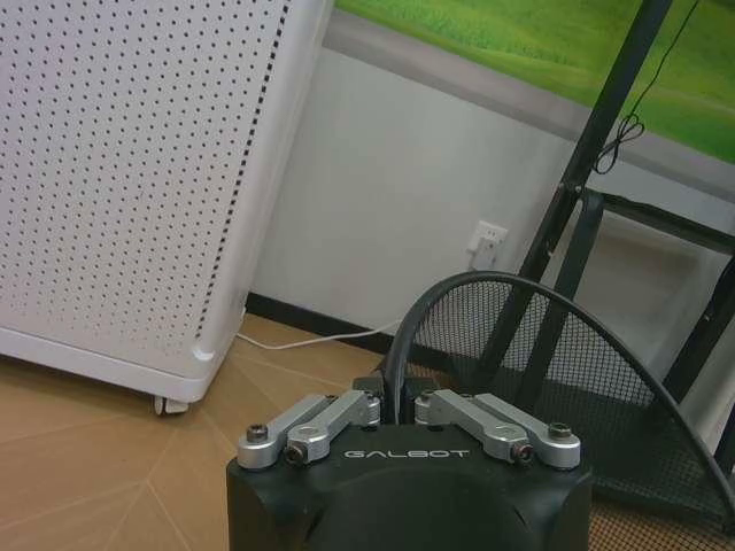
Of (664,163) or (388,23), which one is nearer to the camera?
(388,23)

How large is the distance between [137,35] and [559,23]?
2.982 ft

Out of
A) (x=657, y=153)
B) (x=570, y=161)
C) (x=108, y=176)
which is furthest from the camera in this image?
(x=657, y=153)

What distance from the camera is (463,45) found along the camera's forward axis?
102.5 cm

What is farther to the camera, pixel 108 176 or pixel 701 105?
pixel 701 105

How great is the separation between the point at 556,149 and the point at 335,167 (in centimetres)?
54.2

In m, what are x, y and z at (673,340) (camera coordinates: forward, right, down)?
(1.270, 0.865, 0.168)

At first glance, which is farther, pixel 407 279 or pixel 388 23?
pixel 407 279

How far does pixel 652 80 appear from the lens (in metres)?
1.046

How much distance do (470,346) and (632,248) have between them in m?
0.497

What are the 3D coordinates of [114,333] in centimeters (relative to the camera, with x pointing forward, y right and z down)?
(64.3, -36.4, 7.5)

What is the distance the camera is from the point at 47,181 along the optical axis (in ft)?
1.901

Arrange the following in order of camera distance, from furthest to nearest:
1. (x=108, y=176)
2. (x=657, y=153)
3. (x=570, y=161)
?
(x=657, y=153), (x=570, y=161), (x=108, y=176)

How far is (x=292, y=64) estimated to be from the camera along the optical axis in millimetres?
574

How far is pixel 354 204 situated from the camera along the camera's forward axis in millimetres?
1121

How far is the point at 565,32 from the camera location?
3.364 ft

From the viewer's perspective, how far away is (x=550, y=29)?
1023 millimetres

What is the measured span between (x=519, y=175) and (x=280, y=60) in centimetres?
73.7

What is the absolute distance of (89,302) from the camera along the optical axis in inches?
24.73

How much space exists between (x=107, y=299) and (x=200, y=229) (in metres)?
0.169

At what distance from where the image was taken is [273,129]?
0.594 metres

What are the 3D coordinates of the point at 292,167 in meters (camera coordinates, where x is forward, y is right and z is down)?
(1.085, -0.183, -0.275)

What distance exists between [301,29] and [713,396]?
132.4 centimetres
